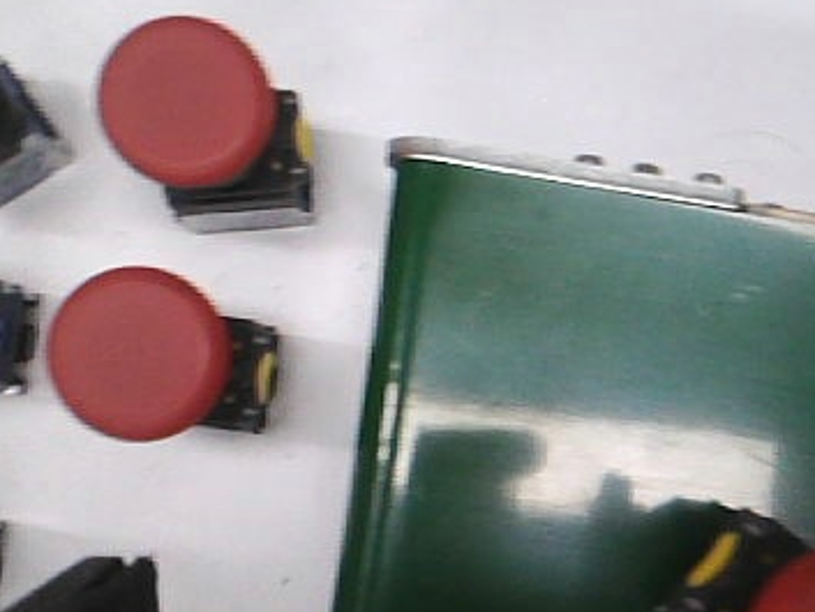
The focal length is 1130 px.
Not the length, the width: how wide is the red button at (188, 102) (centimetres)? Number only.
3.8
Give the depth of the red button at (188, 102) relative to the camera. [centimetres] Number only.
24.7
